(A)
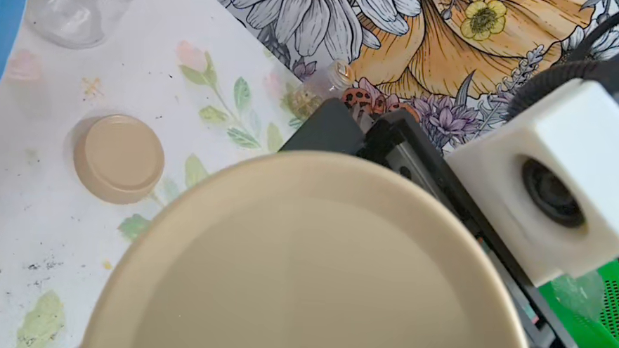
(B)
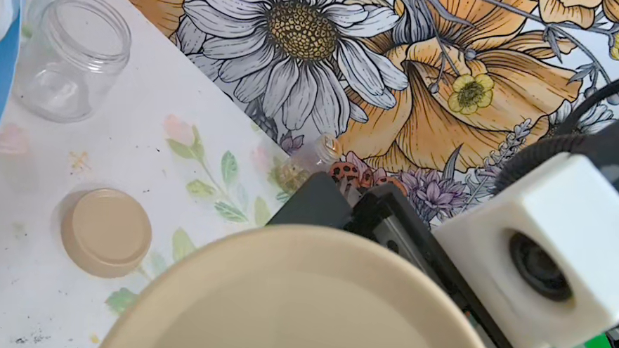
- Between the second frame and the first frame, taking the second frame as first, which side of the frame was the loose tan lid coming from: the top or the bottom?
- The bottom.
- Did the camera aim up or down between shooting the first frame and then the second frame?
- Up.
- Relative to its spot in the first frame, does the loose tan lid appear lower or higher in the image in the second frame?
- Lower.
